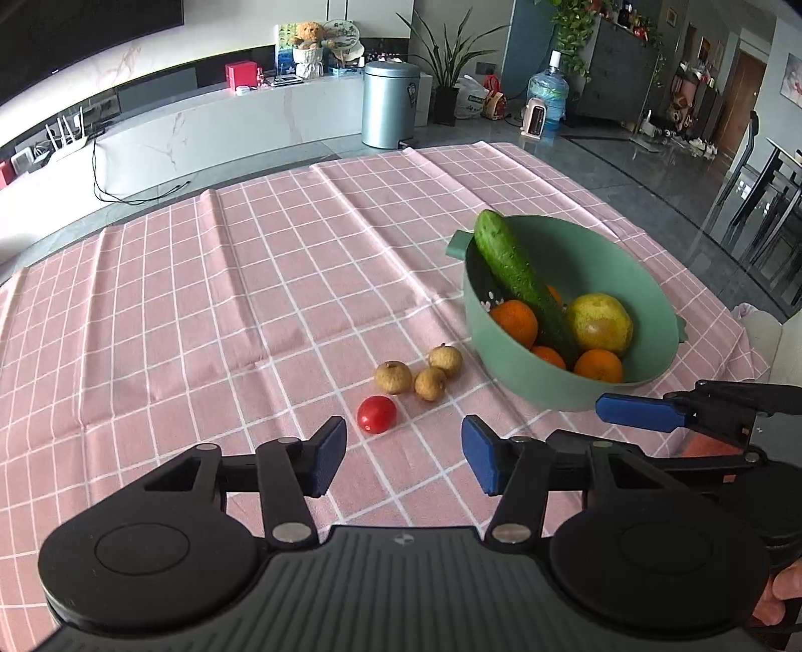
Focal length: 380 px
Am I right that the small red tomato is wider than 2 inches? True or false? false
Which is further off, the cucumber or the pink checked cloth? the pink checked cloth
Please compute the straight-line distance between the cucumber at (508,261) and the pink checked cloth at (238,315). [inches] 9.4 inches
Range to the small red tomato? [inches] 9.9 inches
